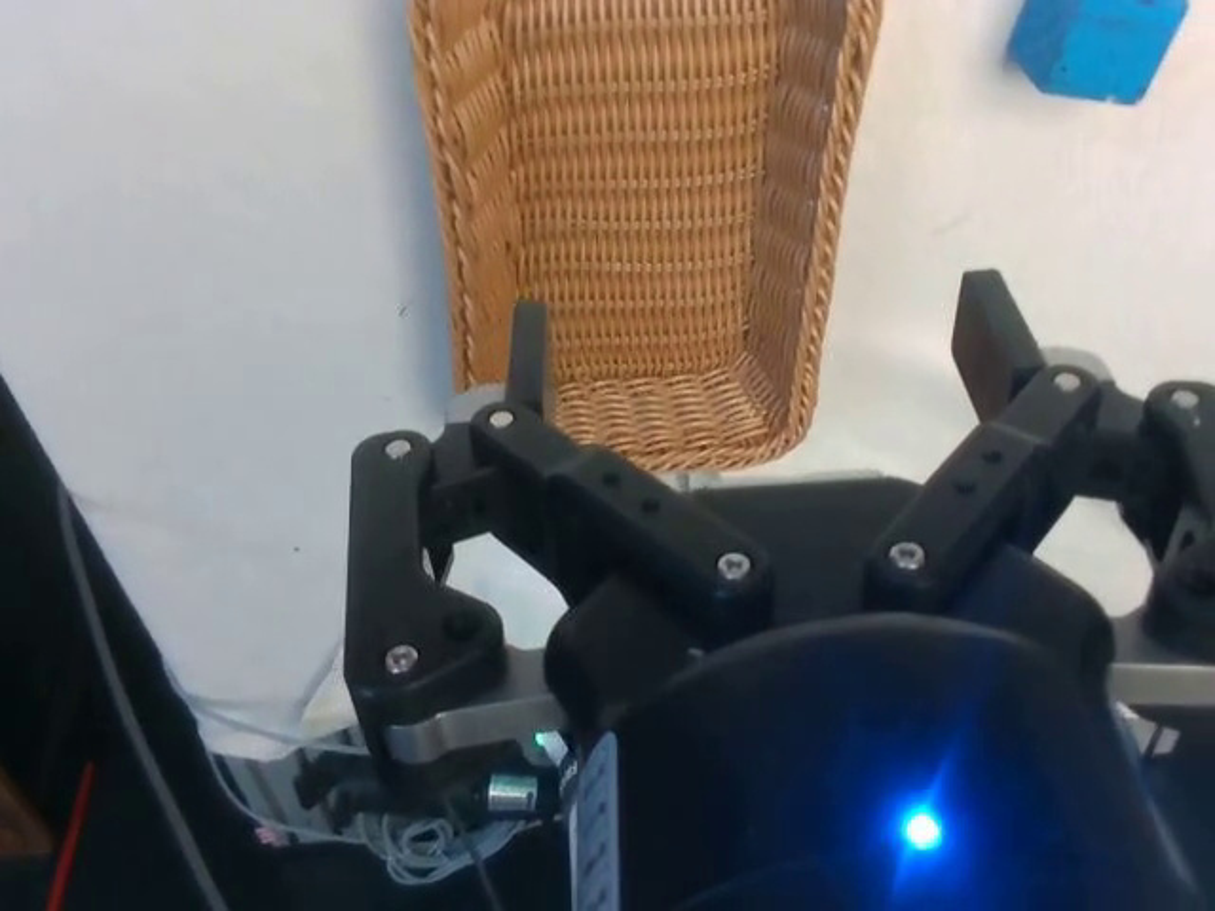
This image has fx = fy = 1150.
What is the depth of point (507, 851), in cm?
100.8
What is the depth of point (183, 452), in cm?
70.4
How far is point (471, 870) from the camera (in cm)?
102.2
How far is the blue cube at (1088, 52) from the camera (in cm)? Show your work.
Physical span ~ 7.0 cm
Opposite edges: (1009, 52), (1164, 52)
Span in pixels = 1164 - 1009 = 155 px
Depth = focal length * physical span / span in pixels = 1150 * 7.0 / 155 = 51.9 cm
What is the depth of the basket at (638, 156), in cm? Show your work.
Physical span ~ 18.5 cm
Opposite edges: (443, 235), (836, 235)
Span in pixels = 836 - 443 = 393 px
Depth = focal length * physical span / span in pixels = 1150 * 18.5 / 393 = 54.1 cm
